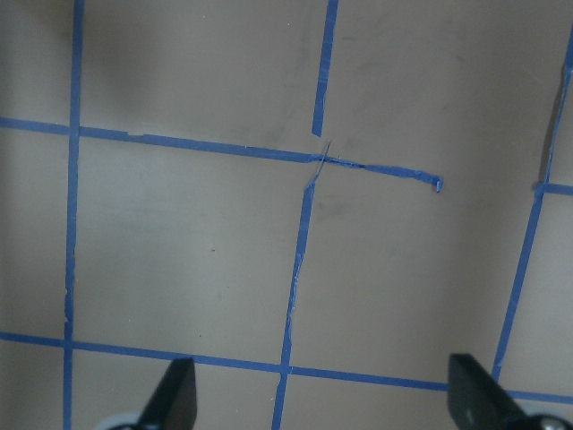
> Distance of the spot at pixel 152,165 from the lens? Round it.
17 in
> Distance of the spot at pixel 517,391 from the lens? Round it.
19 in
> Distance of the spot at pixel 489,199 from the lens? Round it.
17 in
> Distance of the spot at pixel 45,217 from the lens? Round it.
17 in
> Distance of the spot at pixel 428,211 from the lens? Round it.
17 in
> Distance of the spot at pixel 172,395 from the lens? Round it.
5 in
